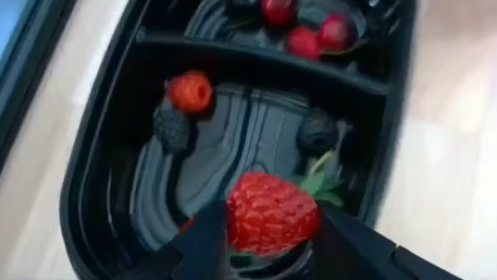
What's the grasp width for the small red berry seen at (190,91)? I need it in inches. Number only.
1.0
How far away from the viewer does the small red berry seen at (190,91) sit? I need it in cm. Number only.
21.3
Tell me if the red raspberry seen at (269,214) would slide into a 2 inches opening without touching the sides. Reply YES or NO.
YES
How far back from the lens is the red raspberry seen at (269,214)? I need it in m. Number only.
0.093
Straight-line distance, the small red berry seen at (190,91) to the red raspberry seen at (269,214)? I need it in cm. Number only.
13.7
